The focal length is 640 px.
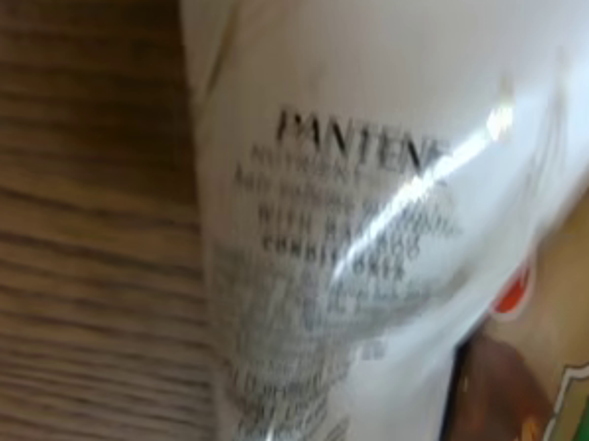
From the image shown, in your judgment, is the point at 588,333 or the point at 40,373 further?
the point at 40,373

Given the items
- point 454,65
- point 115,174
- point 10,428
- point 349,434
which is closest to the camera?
point 454,65

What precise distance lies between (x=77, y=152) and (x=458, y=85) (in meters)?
0.079

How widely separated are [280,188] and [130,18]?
54 mm

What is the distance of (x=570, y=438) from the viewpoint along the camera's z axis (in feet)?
0.291

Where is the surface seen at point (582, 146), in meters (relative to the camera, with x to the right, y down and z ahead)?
(0.040, -0.010, 0.085)

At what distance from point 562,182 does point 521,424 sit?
0.039 meters

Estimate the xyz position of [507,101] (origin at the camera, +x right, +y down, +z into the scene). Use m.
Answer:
(0.028, -0.016, 0.084)

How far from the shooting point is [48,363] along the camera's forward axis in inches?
5.72

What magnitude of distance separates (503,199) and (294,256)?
0.030 meters

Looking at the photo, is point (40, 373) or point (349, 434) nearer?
point (349, 434)

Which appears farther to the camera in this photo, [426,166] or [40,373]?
[40,373]

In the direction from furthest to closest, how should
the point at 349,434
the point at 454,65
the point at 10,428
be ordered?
the point at 10,428, the point at 349,434, the point at 454,65

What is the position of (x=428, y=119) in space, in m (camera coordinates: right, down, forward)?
(0.018, -0.013, 0.084)

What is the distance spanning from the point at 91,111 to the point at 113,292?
0.038m

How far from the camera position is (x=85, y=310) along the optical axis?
14.1cm

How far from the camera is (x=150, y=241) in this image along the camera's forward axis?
0.135m

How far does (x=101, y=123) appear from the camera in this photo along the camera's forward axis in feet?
0.421

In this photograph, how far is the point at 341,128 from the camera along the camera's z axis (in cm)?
8.4

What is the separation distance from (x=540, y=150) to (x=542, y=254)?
0.019 m

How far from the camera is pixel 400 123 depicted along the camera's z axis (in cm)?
8.4

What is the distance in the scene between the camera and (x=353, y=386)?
4.08 inches

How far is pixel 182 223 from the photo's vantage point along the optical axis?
0.134 meters
